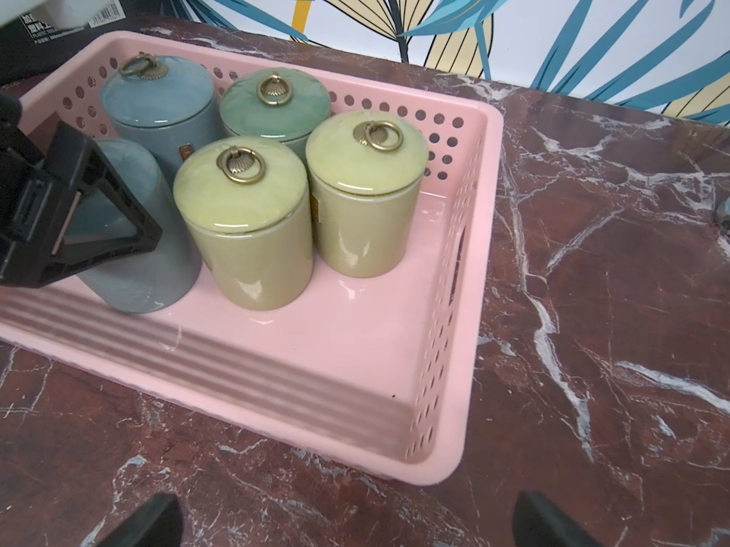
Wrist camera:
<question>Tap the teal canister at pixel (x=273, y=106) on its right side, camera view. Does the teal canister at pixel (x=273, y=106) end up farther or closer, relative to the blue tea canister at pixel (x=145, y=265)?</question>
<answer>closer</answer>
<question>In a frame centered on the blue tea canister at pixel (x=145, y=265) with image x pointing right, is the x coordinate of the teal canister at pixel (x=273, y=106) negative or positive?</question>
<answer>positive</answer>
